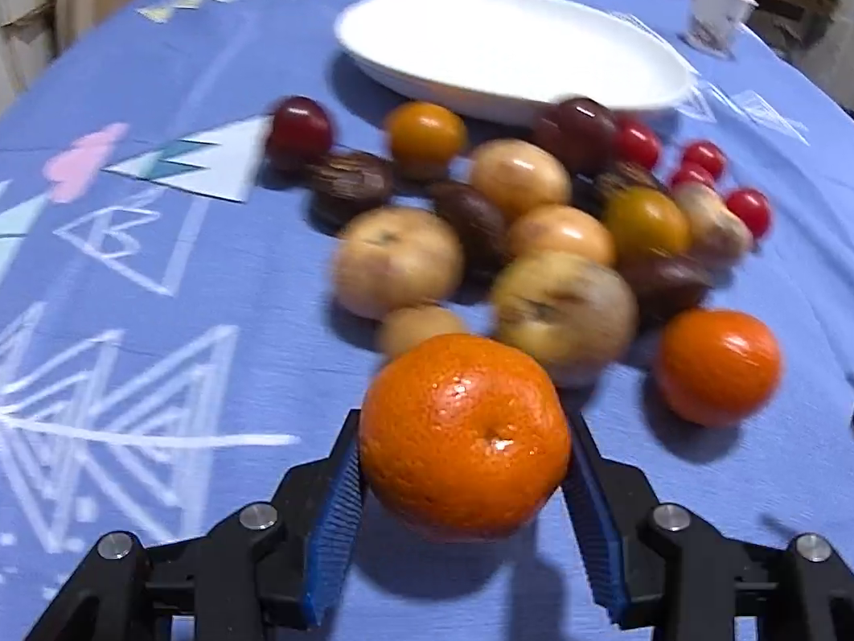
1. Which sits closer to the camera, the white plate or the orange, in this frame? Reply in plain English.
Between the white plate and the orange, the lens is nearest to the orange.
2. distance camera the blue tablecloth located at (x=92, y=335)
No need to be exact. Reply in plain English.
The blue tablecloth appears at a camera distance of 16 cm.
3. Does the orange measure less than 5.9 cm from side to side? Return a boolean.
true
